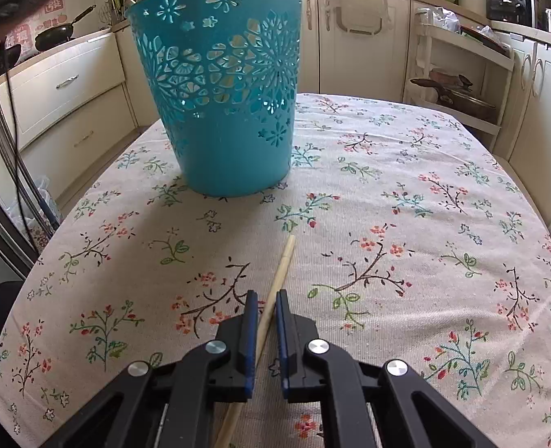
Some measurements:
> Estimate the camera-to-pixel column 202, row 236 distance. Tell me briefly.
Pixel column 202, row 236 sits about 16.4 cm away.
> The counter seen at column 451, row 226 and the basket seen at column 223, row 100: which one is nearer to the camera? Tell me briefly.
The basket, by the look of it.
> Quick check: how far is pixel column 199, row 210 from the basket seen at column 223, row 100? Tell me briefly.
Estimated: 8.5 cm.
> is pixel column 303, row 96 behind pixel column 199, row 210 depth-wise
Yes.
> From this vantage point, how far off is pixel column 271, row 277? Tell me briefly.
It's roughly 13.8 cm from the lens.
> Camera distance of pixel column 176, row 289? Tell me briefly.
It's 13.4 cm away.
